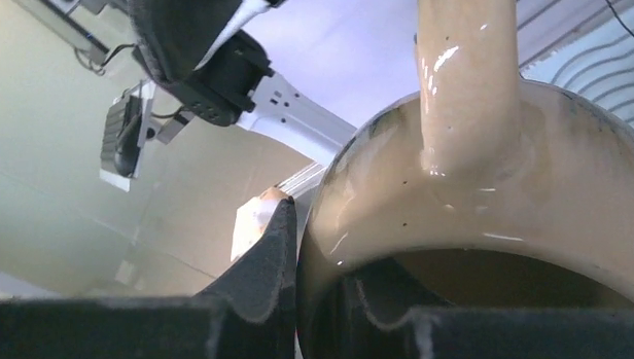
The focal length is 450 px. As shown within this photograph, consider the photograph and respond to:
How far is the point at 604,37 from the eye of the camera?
0.593m

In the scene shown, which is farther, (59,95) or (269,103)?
(59,95)

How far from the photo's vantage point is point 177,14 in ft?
0.280

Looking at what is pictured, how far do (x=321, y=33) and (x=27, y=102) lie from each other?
1.009m

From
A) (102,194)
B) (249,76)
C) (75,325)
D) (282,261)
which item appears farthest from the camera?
(102,194)

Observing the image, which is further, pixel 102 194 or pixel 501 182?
pixel 102 194

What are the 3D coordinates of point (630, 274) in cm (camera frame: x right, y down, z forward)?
(5.2, 1.6, 7.3)

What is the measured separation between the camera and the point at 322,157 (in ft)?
1.674

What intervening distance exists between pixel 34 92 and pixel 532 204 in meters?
1.488

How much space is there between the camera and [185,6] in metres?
0.090

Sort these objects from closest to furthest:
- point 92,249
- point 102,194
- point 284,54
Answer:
point 284,54 < point 102,194 < point 92,249

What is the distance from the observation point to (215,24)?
11.0 cm

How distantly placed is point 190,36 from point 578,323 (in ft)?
0.275

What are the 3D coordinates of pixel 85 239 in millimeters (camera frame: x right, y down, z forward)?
(-833, 214, 1621)

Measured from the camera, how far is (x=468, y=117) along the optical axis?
75 mm

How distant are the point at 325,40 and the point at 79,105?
0.878 metres

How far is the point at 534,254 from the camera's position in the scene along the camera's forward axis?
0.073m

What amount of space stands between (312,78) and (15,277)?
1.461 meters

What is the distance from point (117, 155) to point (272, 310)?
726mm

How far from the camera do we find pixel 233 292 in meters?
0.078

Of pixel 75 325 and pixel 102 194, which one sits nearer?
pixel 75 325

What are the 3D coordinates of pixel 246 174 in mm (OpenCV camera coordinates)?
(-251, -20, 1593)

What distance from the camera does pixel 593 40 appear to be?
605mm
